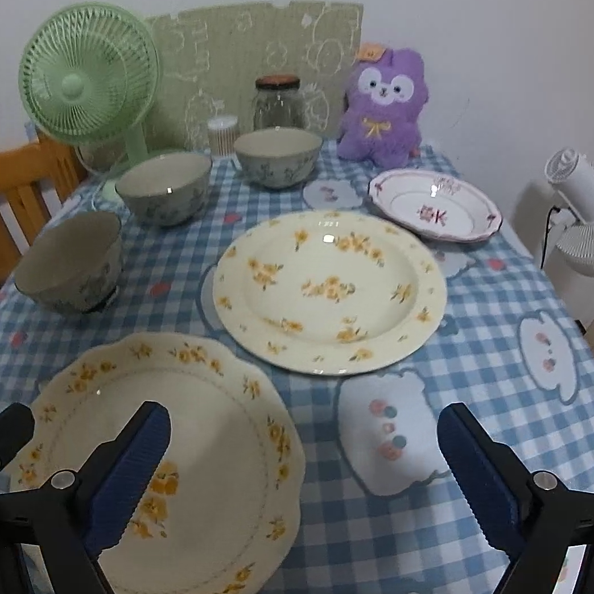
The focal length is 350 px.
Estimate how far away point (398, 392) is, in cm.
25.8
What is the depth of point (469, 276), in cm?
35.2
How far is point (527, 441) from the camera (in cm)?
22.1
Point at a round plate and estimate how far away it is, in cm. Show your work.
Location: (317, 292)
Edge pixels: (213, 293), (446, 293)
Span in pixels = 446 − 213 = 233 px
Real span ≈ 19.9 cm
Distance = focal length × real span / span in pixels = 350 × 19.9 / 233 = 29.9 cm
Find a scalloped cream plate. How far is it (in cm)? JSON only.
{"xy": [215, 520], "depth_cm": 18.4}
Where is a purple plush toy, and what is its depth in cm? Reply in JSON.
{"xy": [386, 91], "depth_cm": 46.4}
